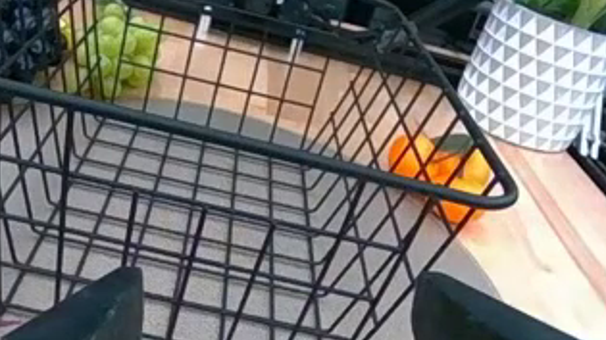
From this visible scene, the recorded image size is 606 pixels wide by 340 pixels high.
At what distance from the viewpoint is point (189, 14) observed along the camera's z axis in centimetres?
75.9

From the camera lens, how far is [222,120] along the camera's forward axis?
0.552 metres

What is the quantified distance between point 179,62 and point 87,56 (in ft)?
0.515

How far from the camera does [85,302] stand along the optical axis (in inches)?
3.38

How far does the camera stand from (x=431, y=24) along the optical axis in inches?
32.54

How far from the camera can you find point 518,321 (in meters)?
0.086

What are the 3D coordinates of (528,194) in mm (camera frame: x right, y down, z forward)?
(204, 24, 601)

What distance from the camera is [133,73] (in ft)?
1.717

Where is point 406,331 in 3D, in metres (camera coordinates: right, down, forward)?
(0.062, 0.099, 0.390)

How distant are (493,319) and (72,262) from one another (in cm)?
30.1

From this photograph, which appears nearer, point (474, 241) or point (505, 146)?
point (474, 241)

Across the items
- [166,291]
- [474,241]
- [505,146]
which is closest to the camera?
[166,291]

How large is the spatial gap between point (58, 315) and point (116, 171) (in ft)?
1.201

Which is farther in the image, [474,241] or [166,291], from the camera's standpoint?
[474,241]

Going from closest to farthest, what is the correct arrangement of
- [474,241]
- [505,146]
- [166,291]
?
[166,291] → [474,241] → [505,146]

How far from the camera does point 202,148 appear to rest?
19.56 inches

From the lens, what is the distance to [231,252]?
0.393 meters

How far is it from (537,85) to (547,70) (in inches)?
0.69

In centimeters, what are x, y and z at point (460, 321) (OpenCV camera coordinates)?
(2.2, 2.1, 9.0)

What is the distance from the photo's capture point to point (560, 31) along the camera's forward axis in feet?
2.131

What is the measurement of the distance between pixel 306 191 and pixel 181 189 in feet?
0.318

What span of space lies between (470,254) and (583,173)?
1.002 ft
